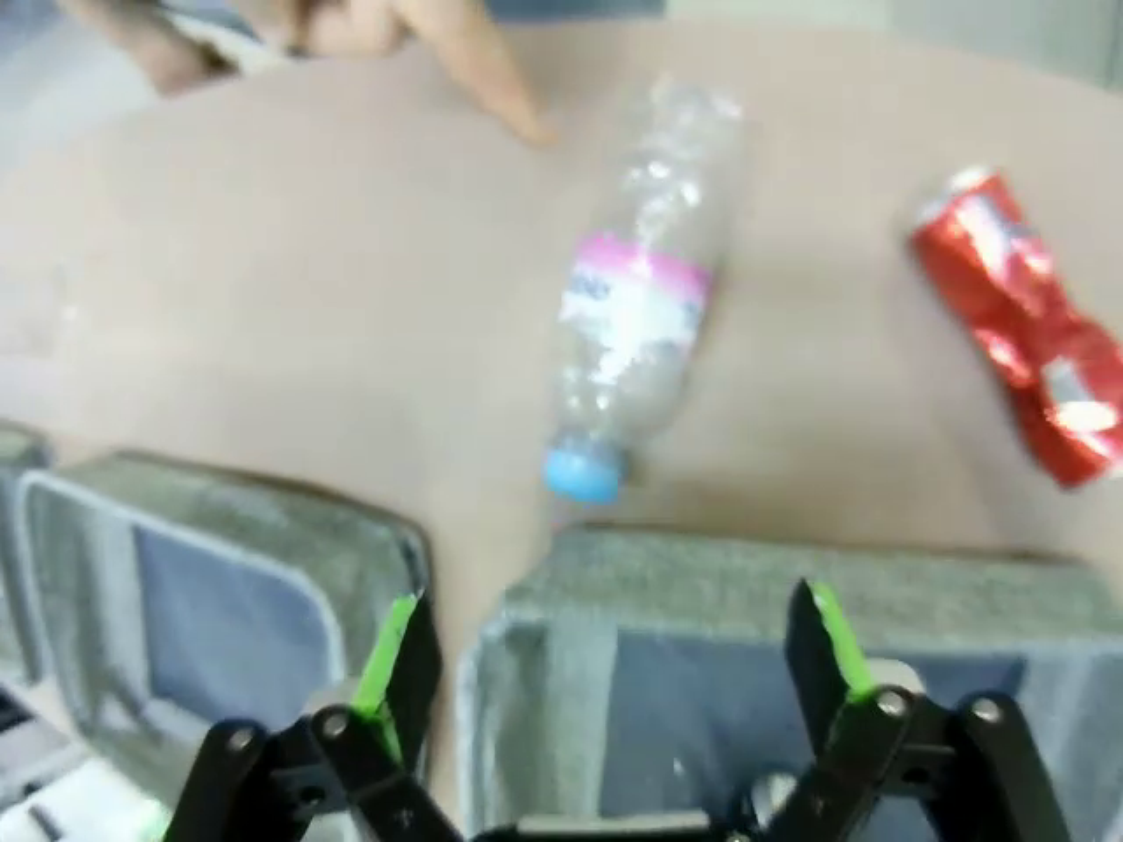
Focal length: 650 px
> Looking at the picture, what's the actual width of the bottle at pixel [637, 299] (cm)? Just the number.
5.4
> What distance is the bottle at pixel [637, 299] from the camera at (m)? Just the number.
0.225
